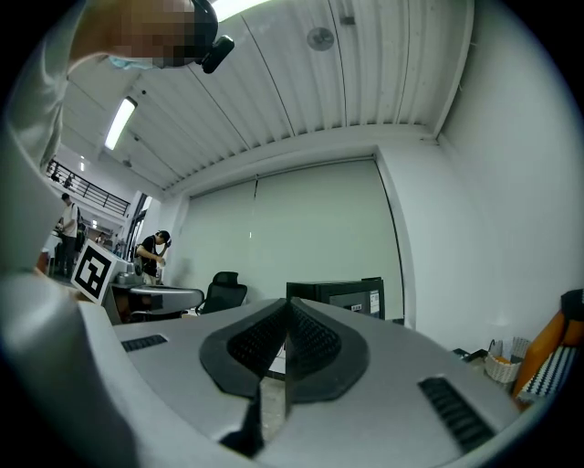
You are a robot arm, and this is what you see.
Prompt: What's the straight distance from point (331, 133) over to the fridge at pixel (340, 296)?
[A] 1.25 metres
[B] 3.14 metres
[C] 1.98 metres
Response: [C]

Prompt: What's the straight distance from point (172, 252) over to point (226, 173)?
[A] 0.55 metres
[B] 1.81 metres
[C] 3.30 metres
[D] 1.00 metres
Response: [B]

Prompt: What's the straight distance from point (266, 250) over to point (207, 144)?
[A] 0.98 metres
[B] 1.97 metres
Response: [B]

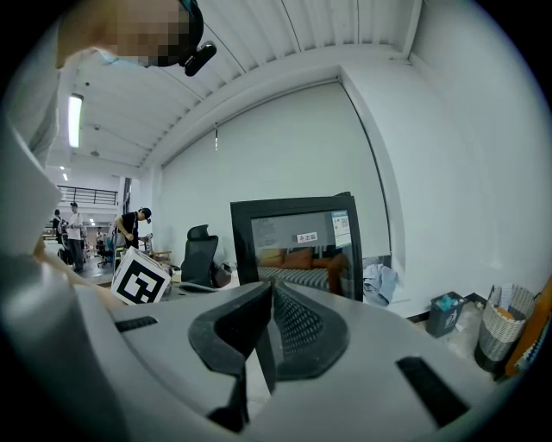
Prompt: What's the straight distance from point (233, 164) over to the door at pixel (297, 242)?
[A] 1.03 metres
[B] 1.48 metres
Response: [B]

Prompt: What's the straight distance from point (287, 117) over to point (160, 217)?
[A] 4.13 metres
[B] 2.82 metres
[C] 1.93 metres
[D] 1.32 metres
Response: [B]

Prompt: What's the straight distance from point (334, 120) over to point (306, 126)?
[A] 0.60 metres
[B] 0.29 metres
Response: [B]

